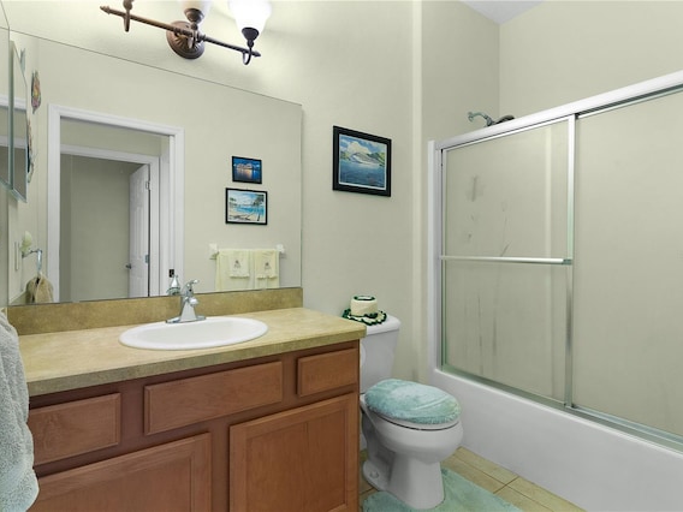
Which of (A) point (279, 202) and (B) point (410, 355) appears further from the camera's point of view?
(B) point (410, 355)

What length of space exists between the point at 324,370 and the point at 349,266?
852 mm

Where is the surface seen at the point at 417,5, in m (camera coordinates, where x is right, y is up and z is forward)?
(0.46, 1.51, 2.35)

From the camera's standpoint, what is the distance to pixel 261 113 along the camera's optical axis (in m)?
1.80

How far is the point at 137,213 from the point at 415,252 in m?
1.53

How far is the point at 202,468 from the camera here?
113 cm

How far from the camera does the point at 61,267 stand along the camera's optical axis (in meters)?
1.40

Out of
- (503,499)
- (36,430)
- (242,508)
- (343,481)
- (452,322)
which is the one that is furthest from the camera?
(452,322)

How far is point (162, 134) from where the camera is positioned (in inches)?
61.4

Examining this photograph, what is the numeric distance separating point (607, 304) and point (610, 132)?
0.77 metres

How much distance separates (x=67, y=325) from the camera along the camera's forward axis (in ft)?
4.55

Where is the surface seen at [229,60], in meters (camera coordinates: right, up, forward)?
(-0.50, 0.86, 1.72)

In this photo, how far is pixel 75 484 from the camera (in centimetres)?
95

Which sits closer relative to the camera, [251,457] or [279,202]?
[251,457]

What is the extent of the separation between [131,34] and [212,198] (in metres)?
0.69

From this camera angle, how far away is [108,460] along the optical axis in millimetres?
990

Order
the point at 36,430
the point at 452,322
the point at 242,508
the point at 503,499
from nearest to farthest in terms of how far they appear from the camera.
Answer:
the point at 36,430 → the point at 242,508 → the point at 503,499 → the point at 452,322

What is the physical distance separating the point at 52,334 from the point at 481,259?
6.53 ft

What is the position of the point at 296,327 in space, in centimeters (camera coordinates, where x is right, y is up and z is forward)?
(-17, -27, 145)

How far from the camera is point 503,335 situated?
2.13 metres

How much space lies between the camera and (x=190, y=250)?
5.36 ft

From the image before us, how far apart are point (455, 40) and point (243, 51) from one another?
1522mm

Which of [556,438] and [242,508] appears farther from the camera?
[556,438]
